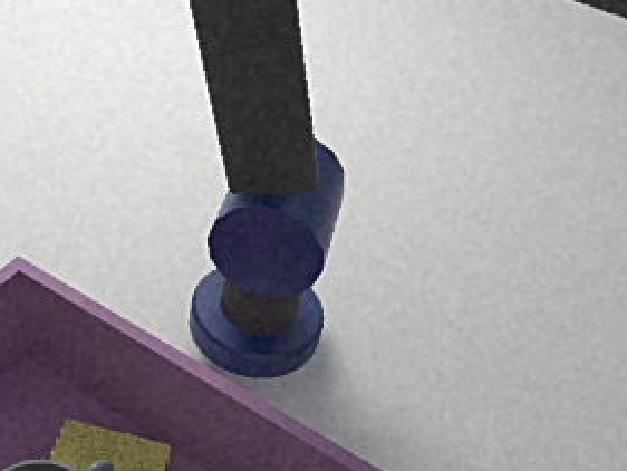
The sponge at (130, 460) is how far from the camera?
approx. 67.8 cm
Depth of point (197, 7) from the viewer?
approx. 60.6 cm
Check whether the distance from the camera to point (175, 72) exceeds 270 cm.
no
How far is point (175, 72) to the sponge at (130, 460)?
approx. 65.5 cm
